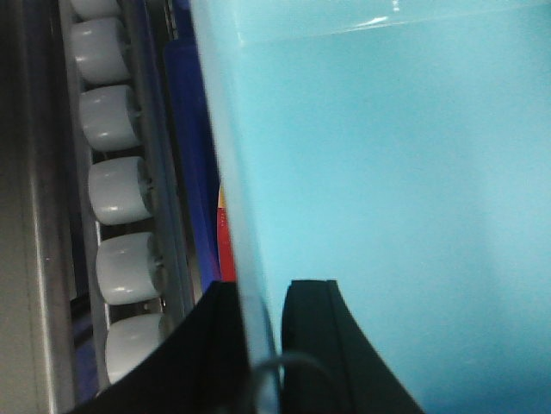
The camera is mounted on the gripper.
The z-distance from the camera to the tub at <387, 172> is 20cm.
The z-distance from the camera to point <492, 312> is 20cm.
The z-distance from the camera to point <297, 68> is 21cm.
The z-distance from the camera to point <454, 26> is 21cm.
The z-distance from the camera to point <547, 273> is 20cm.
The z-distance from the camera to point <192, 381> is 7cm.
